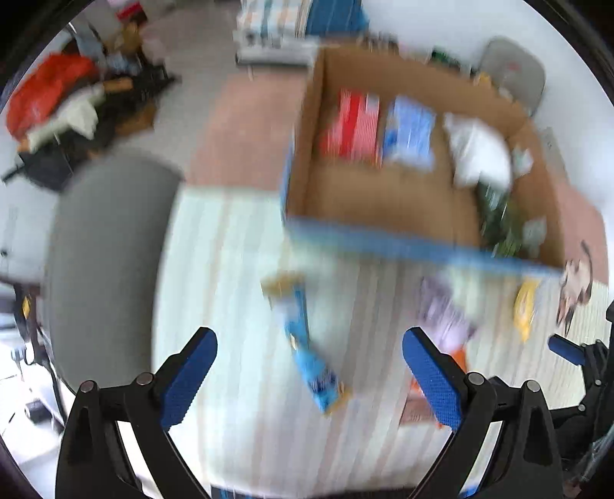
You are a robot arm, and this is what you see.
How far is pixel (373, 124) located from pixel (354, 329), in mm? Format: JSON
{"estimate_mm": 249}
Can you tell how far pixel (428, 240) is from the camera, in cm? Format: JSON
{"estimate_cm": 26.0}
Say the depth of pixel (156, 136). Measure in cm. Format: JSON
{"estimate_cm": 108.8}
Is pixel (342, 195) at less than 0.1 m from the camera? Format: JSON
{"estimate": false}
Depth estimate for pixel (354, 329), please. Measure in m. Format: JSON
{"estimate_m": 0.258}
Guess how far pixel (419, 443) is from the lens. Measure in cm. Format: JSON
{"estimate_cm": 23.1}
